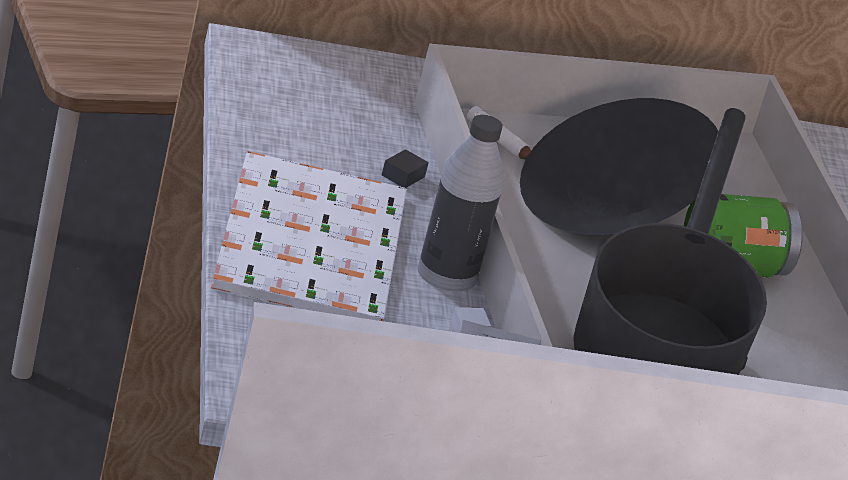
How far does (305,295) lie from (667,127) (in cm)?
51.0

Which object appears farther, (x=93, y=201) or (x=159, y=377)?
(x=93, y=201)

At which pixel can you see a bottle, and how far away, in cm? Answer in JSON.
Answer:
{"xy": [464, 209], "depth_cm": 301.0}

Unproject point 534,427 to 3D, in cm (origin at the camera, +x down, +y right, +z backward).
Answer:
(15.3, 9.0, -251.6)

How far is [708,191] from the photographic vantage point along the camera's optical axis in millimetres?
3046

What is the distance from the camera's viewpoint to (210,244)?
3037 millimetres

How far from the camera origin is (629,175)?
324.4cm

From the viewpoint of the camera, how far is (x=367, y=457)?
252.4cm

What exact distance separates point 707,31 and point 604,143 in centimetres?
29.4

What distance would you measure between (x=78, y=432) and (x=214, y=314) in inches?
49.14

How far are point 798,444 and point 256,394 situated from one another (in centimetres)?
44.8

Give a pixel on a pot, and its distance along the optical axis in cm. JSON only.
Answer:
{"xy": [676, 285], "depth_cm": 305.9}

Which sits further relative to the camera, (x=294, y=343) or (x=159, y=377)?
(x=159, y=377)

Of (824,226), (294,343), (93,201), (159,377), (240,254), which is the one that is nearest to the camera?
(294,343)

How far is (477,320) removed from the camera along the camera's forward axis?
2973mm

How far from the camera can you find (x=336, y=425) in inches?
98.61

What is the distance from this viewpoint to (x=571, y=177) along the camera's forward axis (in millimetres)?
3266

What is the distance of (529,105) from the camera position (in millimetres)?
3381

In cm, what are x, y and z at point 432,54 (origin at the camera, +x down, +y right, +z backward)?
(-19.8, 0.9, -330.5)
